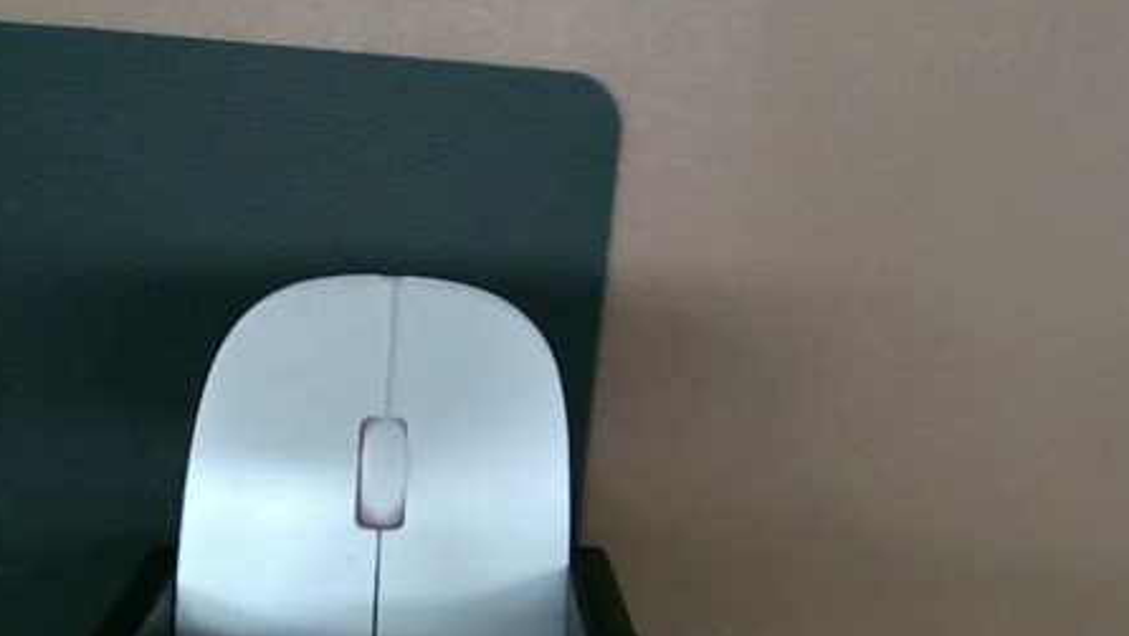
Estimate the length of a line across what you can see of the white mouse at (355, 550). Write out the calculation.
Actual size: about 5.8 cm
Edges: (181, 546), (568, 557)
Apparent size = sqrt((568 - 181)^2 + (557 - 546)^2) = 387 px
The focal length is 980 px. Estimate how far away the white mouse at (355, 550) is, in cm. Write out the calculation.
Distance = focal length * actual size / apparent size = 980 * 5.8 / 387 = 14.7 cm
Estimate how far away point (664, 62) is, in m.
0.198
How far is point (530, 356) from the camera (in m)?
0.151
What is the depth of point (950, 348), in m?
0.204
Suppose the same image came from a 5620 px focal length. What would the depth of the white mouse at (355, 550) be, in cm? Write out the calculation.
Distance = focal length * actual size / apparent size = 5620 * 5.8 / 387 = 84.2 cm
